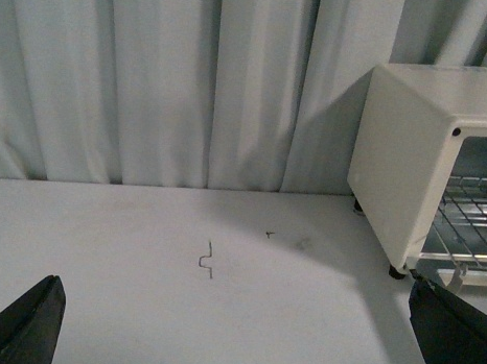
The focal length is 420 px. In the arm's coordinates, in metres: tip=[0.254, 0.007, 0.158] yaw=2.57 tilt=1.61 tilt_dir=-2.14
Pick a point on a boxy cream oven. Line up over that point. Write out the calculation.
Boxy cream oven: at (438, 167)
Where the gripper would land: below the image
Offset right in the image ≈ 0.225 m
Offset up in the image ≈ 0.268 m
Image right, in the arm's axes = (cos(yaw), sin(yaw)) = (cos(2.57), sin(2.57)) = (-0.841, 0.541)
Image up, in the arm's axes = (-sin(yaw), cos(yaw)) = (-0.541, -0.841)
Move = offset right × image right + offset up × image up = 0.225 × (-0.841, 0.541) + 0.268 × (-0.541, -0.841) = (-0.334, -0.104) m
Target = tip + move = (0.254, 0.007) + (-0.334, -0.104) = (-0.080, -0.097) m
Length of the move = √((-0.334)² + (-0.104)²) = 0.350 m
Lined up already (within 0.02 m)? 0.350 ≥ 0.02, so no
